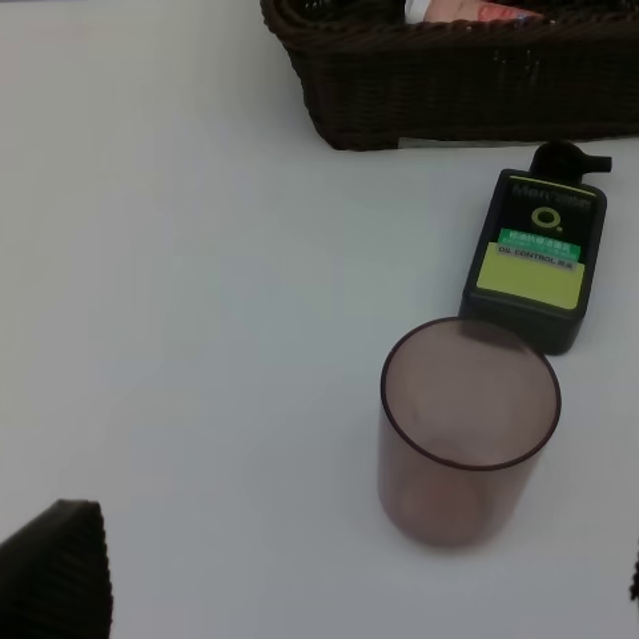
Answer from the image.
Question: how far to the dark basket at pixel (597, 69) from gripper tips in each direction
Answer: Right: 5.8 inches, up: 1.0 inches and forward: 15.9 inches.

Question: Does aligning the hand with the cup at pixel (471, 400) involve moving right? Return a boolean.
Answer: True

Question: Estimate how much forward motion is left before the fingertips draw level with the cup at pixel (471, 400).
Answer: Roughly 8.6 inches.

